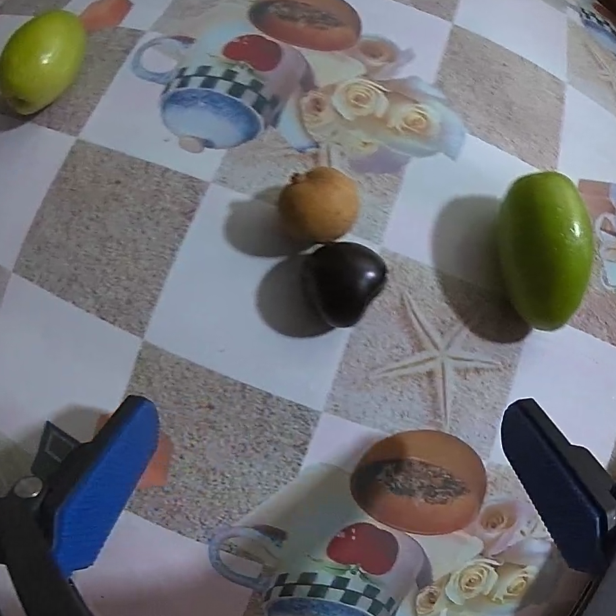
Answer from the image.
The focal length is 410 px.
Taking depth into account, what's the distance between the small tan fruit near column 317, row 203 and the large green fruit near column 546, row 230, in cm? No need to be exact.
8 cm
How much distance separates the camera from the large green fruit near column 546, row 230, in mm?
122 mm
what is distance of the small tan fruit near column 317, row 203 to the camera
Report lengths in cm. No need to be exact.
13 cm
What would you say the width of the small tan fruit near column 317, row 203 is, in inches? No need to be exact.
1 in
